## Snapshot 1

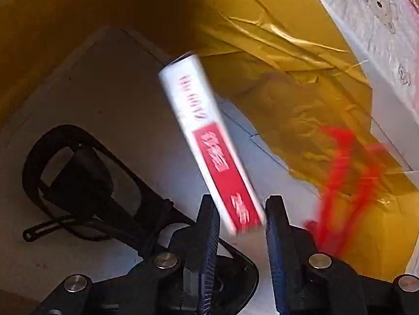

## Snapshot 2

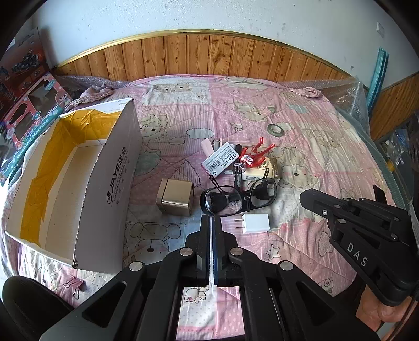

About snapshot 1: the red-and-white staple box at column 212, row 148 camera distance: 10 cm
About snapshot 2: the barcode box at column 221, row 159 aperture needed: 4 cm
